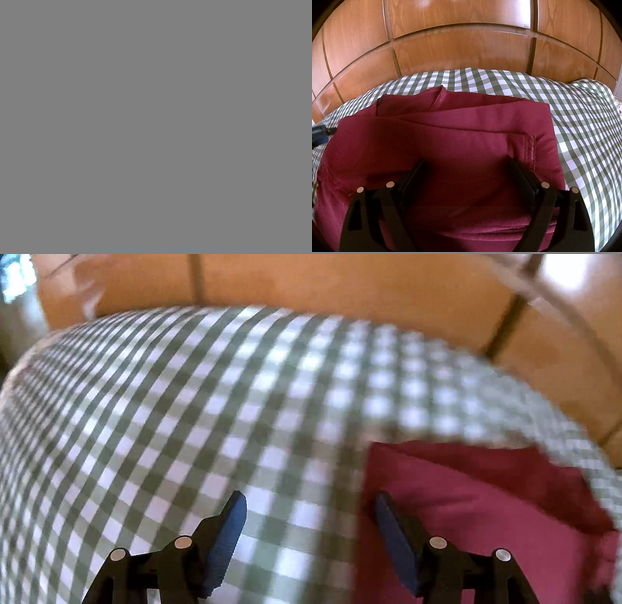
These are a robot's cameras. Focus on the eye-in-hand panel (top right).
Query: What is the direct line distance between the dark red garment at (447,143) and the spot at (451,196)? [inches]
Result: 2.1 inches
Query: Tell me how far into the scene the dark red garment at (447,143) sits, measured from the camera. [inches]
Result: 4.9 inches
Query: What's the distance from my viewpoint to the spot at (566,109)? [inches]
Result: 7.4 inches
